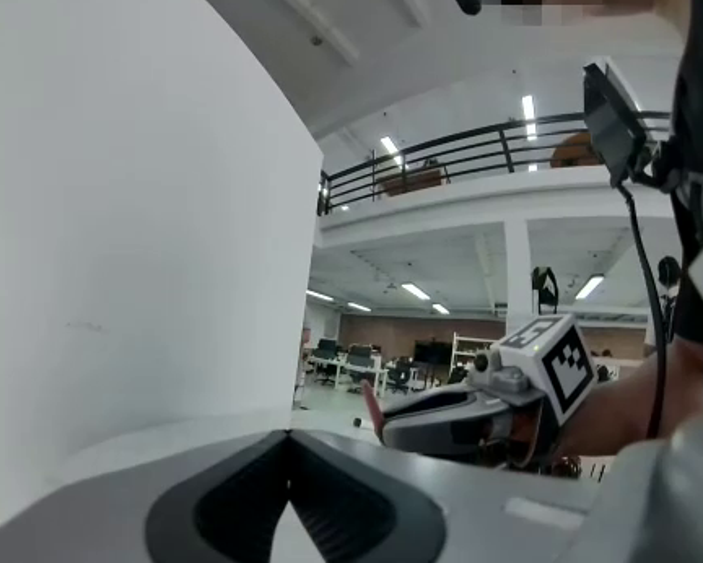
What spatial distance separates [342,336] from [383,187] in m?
4.041

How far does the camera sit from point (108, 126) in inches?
16.94

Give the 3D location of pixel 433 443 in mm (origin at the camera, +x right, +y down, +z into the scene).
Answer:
(68, 119, 165)

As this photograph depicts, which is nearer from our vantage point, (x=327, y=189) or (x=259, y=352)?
(x=259, y=352)

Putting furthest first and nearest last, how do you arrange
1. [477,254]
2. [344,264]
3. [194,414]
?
1. [344,264]
2. [477,254]
3. [194,414]

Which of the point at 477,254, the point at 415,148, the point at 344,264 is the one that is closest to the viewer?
the point at 415,148

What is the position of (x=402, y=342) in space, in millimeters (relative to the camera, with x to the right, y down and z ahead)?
(1313, 1496, 6132)

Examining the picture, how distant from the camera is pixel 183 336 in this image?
601 millimetres

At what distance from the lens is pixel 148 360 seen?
503mm

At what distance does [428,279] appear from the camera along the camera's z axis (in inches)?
201.42

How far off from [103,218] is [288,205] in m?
0.715

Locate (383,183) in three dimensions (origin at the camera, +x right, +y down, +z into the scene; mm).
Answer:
(502, -1465, 3694)

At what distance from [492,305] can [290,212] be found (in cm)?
596.7

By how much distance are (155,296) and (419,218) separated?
2778 millimetres

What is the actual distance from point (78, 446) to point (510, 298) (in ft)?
9.427

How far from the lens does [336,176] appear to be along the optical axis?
12.832 ft

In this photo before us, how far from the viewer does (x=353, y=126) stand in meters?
5.812

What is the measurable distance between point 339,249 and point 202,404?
3.178 metres

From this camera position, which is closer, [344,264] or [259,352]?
[259,352]

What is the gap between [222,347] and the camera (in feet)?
2.341

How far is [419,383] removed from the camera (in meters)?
6.345

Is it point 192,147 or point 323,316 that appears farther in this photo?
point 323,316

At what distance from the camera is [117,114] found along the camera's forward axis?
1.480ft
